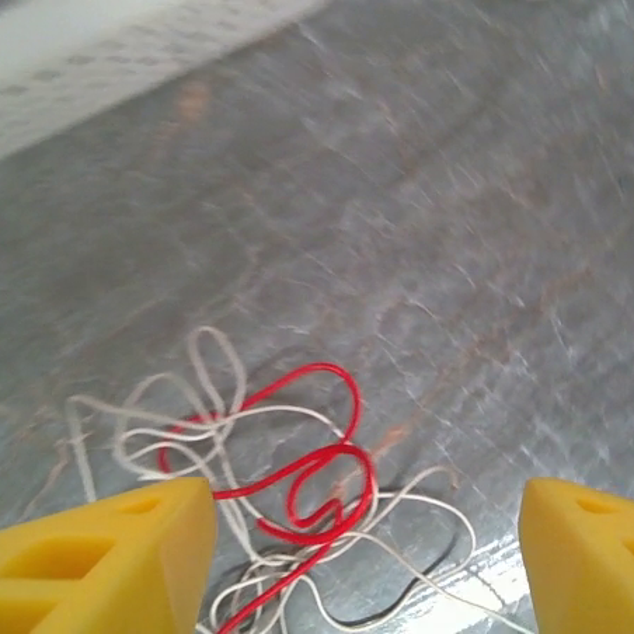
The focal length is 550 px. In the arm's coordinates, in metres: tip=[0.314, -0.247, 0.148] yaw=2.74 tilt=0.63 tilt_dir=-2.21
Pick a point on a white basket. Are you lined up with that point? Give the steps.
White basket: at (21, 73)
Where the gripper would land, going straight down: (316, 436)
Error right in the picture ≈ -0.077 m
Error up in the picture ≈ 0.094 m
Picture right, in the arm's axes = (cos(yaw), sin(yaw)) = (cos(2.74), sin(2.74)) = (-0.920, 0.391)
Picture up, in the arm's axes = (-sin(yaw), cos(yaw)) = (-0.391, -0.920)
Move = error right * picture right + error up * picture up = -0.077 * (-0.920, 0.391) + 0.094 * (-0.391, -0.920) = (0.034, -0.117) m
Target = tip + move = (0.314, -0.247) + (0.034, -0.117) = (0.348, -0.364) m
Length of the move = sqrt(0.034^2 + (-0.117)^2) = 0.122 m
Lined up (within 0.02 m)? 0.122 >= 0.02, so no
